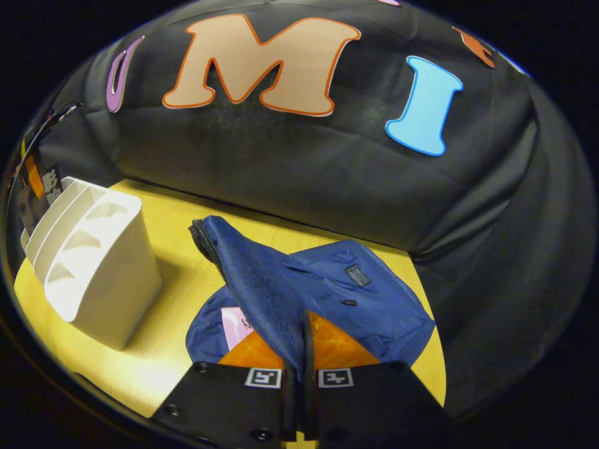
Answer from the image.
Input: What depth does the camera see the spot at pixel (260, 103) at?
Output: 0.333 metres
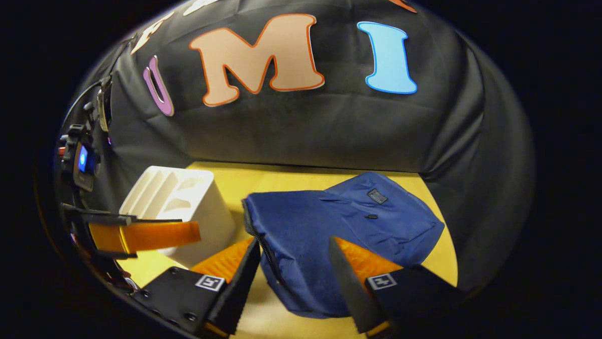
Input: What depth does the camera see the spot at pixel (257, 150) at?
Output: 0.577 metres
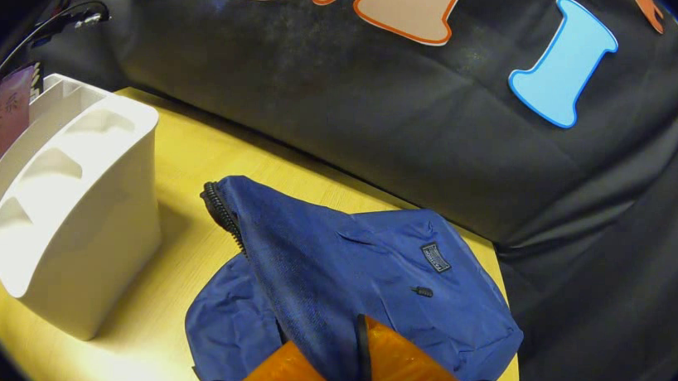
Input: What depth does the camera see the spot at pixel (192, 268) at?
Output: 0.279 metres
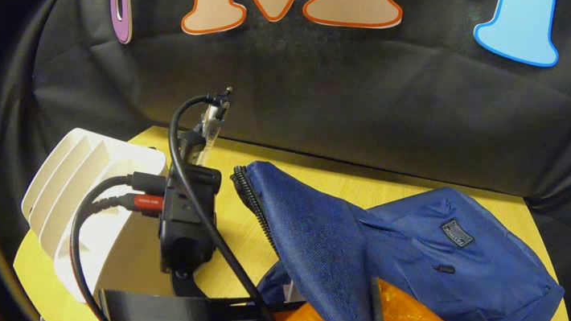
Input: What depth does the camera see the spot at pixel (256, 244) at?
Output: 0.392 metres
